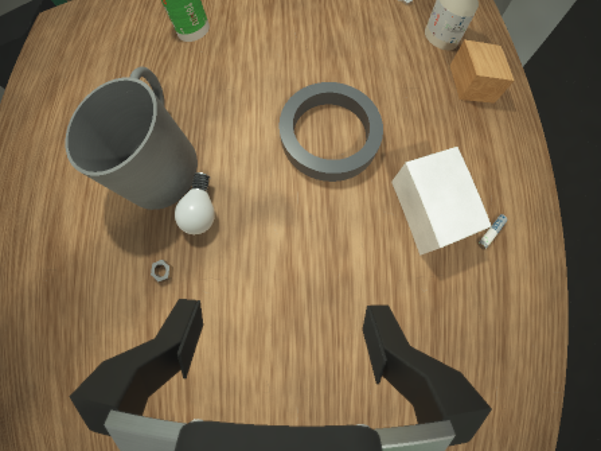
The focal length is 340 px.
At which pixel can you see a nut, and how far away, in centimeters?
(167, 271), 30.7 centimeters

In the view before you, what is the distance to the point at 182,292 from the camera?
0.313 meters

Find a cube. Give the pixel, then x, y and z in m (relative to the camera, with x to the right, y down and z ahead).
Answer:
[480,72], at (0.195, -0.163, 0.302)

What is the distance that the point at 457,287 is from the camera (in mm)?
309

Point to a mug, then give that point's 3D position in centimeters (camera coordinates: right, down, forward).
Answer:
[121, 131], at (-18.4, -9.7, 30.5)

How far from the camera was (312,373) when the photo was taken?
296 millimetres

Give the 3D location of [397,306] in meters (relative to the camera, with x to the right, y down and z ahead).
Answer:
(0.093, 0.077, 0.307)

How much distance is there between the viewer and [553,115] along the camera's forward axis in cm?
55.6

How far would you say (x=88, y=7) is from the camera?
0.404 meters

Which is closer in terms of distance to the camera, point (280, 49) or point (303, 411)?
point (303, 411)

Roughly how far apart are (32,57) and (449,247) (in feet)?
2.200

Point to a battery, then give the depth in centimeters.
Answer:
(492,232), 30.9 centimeters

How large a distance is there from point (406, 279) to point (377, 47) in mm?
273

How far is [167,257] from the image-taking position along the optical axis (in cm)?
32.0

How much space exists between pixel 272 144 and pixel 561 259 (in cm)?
35.6

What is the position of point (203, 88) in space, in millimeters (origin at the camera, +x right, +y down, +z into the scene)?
(-111, -159, 358)

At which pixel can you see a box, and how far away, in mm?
(440, 199), 272 mm

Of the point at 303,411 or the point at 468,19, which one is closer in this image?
the point at 303,411

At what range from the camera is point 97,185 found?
337 mm

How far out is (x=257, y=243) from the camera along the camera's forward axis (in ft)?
1.055

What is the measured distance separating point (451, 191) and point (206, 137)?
25.1cm

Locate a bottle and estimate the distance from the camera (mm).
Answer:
(183, 8), 317 mm
